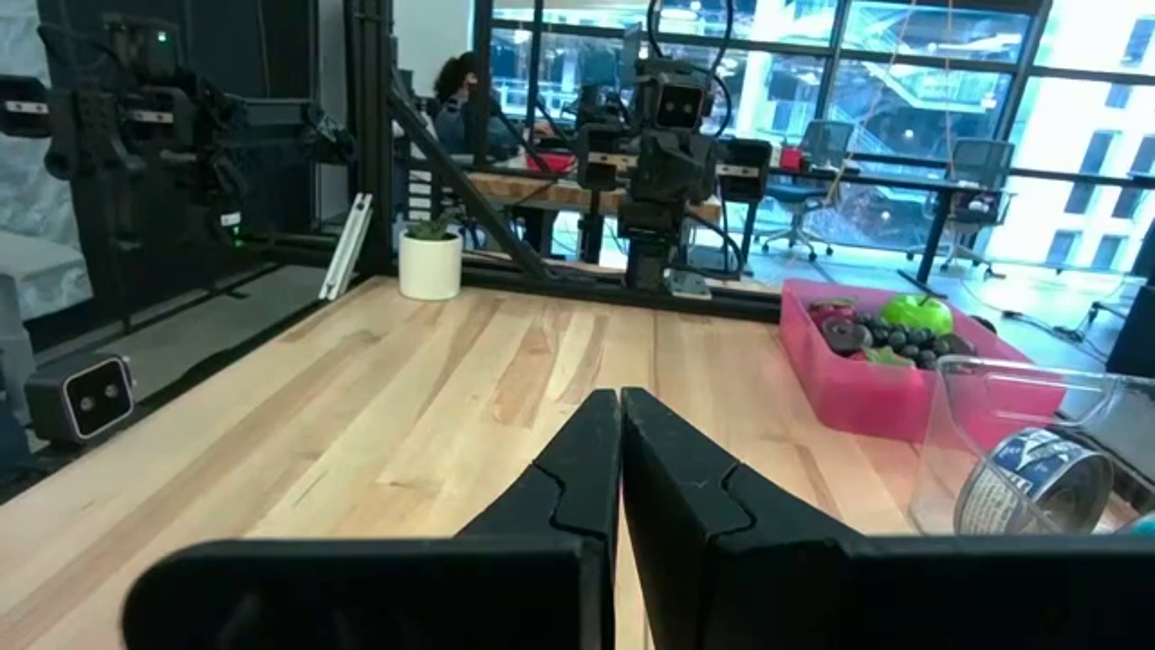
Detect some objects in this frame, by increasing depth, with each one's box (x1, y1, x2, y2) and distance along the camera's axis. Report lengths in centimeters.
- metal can: [955, 428, 1113, 534]; 31.0 cm
- clear plastic container: [910, 358, 1155, 534]; 32.8 cm
- pink plastic bin: [780, 280, 1065, 450]; 48.2 cm
- dark grape bunch: [854, 312, 975, 370]; 55.4 cm
- green apple: [881, 294, 953, 336]; 62.4 cm
- black camera: [101, 13, 182, 85]; 65.9 cm
- white potted plant: [399, 215, 462, 300]; 69.6 cm
- office chair: [906, 139, 1014, 276]; 452.7 cm
- office chair: [754, 121, 854, 262]; 459.6 cm

